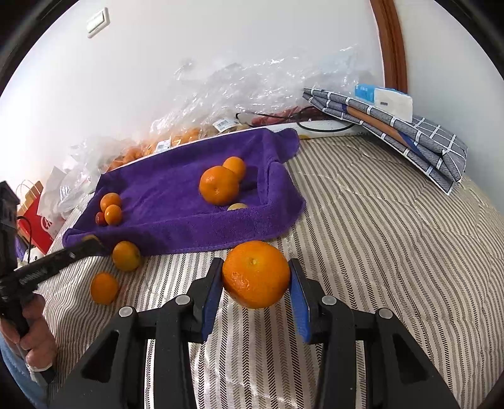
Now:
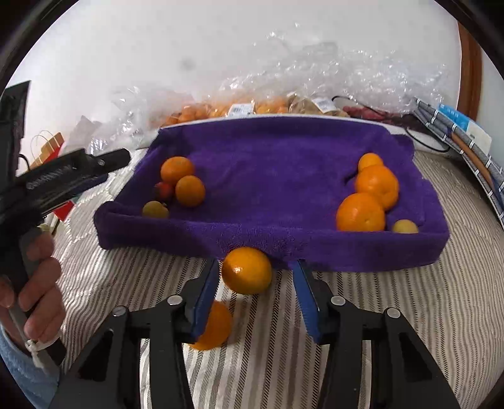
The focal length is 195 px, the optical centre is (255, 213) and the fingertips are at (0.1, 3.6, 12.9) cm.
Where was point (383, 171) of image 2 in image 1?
[221, 169]
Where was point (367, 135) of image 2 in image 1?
[248, 140]
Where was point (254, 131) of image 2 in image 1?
[167, 162]
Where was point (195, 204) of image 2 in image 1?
[117, 222]
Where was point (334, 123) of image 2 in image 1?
[222, 139]
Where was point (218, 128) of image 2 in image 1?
[143, 165]
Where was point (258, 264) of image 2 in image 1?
[128, 249]
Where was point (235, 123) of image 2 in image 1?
[152, 158]
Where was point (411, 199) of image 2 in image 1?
[262, 184]
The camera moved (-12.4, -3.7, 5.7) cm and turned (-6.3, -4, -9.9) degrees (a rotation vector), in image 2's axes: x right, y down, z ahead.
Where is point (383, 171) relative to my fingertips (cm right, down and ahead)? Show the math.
Same point in image 1: (221, 169)
Lens distortion: too large to triangulate
Depth by eye ~ 13.7 cm
Right of the camera ~ 10.9 cm
Down from the camera ~ -3.6 cm
From the fingertips = (right, down, depth) - fingertips = (10.9, -3.6, 13.7) - (0.1, 3.6, 12.9) = (10.8, -7.2, 0.8) cm
If I closed now, would that point be between the fingertips? no
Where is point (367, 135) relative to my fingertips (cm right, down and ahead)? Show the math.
Same point in image 1: (248, 140)
Lens distortion: too large to triangulate
Depth by eye ~ 22.4 cm
Right of the camera ~ 15.7 cm
Down from the camera ~ -11.0 cm
From the fingertips = (right, down, depth) - fingertips = (15.7, -11.0, 22.4) - (0.1, 3.6, 12.9) = (15.6, -14.6, 9.5) cm
If I closed now, would that point be between the fingertips? no
